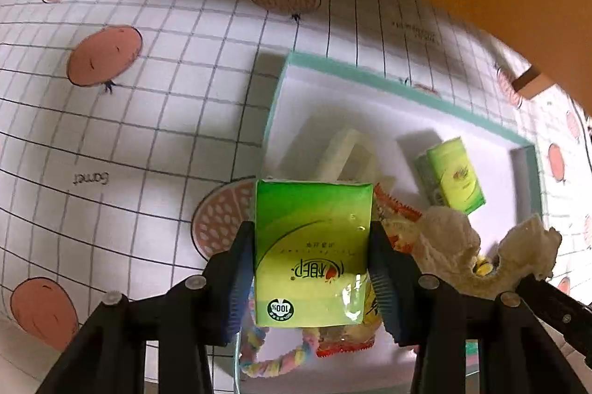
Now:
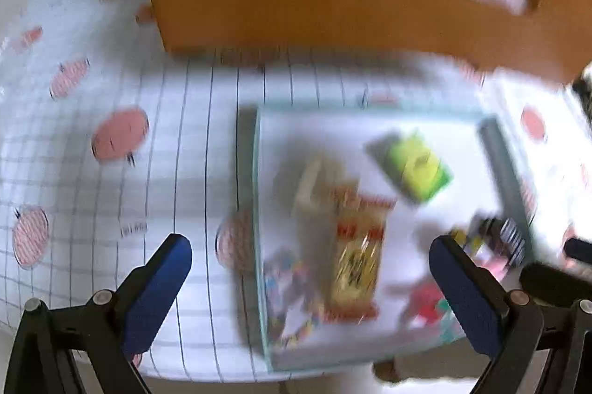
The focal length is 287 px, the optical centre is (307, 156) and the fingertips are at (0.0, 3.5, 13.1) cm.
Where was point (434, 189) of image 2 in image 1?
[467, 210]
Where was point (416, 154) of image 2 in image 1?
[457, 165]
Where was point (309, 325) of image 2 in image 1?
[298, 353]
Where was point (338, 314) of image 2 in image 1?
[333, 341]
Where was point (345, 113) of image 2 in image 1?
[386, 89]
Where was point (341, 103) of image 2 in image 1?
[382, 77]
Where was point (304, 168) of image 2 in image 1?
[329, 143]
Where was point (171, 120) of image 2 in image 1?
[170, 51]
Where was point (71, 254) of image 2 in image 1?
[14, 193]
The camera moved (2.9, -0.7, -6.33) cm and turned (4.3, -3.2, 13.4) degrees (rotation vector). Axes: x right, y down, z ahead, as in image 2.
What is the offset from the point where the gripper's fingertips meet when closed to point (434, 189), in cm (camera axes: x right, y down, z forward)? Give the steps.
In image 1: (467, 210)
Lens distortion: too large to triangulate
Depth by eye ≈ 26.3 cm
Right of the camera ≈ 12.6 cm
Down from the camera ≈ 3.3 cm
Offset = (right, down, depth) − fingertips = (12.6, 3.3, 26.3) − (0.0, 3.5, 13.1) = (12.6, -0.2, 13.2) cm
Between the fingers? no
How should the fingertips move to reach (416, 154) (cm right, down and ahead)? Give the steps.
In image 1: (457, 165)
Lens distortion: too large to triangulate
Depth by eye ≈ 27.7 cm
Right of the camera ≈ 11.1 cm
Down from the camera ≈ -0.2 cm
Offset = (right, down, depth) − fingertips = (11.1, -0.2, 27.7) − (0.0, 3.5, 13.1) = (11.1, -3.7, 14.6) cm
Between the fingers? no
